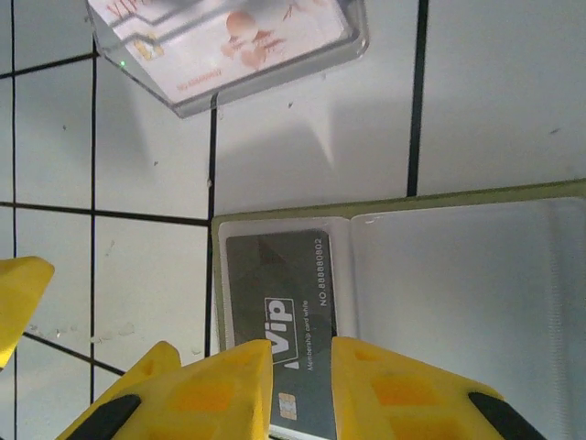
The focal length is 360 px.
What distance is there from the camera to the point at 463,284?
130 mm

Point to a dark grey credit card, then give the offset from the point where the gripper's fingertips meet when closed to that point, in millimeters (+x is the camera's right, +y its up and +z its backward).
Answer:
(274,270), offset (-10, 14, -67)

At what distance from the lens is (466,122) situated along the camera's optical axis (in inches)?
5.11

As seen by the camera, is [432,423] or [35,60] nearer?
[432,423]

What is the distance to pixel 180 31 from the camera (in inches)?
5.85

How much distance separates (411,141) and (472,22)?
4.5 cm

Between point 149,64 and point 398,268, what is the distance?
0.460 ft

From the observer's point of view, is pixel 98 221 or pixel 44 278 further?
pixel 98 221

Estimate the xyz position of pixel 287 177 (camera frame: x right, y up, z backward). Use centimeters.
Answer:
(-0.2, 2.1, -16.5)

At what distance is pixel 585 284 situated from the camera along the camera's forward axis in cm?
11.3

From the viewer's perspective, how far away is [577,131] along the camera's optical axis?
0.115 meters

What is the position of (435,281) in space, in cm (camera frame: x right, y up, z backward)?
(5.3, -2.2, -13.4)

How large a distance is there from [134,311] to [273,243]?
0.114 meters

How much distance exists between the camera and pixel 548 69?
0.386 ft

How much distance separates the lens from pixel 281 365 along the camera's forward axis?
0.159 metres

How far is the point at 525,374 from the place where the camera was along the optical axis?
12.2 centimetres

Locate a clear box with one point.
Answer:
(229,41)

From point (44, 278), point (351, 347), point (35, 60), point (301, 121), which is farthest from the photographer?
point (35, 60)

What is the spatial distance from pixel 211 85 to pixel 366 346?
0.458 ft
